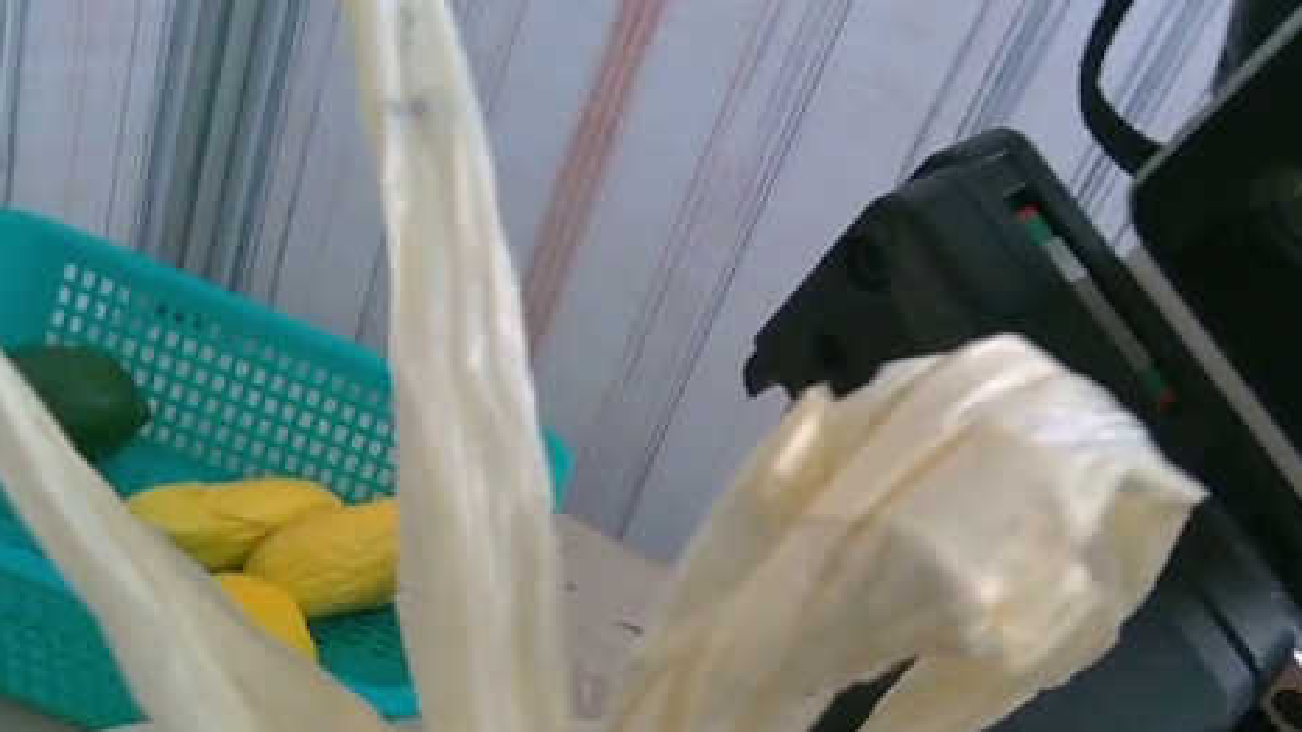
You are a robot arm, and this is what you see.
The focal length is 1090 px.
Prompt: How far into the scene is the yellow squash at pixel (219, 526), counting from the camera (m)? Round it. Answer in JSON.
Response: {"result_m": 0.54}

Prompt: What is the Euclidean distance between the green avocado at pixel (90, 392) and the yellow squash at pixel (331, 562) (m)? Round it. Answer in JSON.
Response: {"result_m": 0.16}

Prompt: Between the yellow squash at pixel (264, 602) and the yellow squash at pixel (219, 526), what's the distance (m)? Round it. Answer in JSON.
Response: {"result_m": 0.08}

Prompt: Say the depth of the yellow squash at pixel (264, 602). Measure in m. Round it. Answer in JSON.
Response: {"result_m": 0.48}

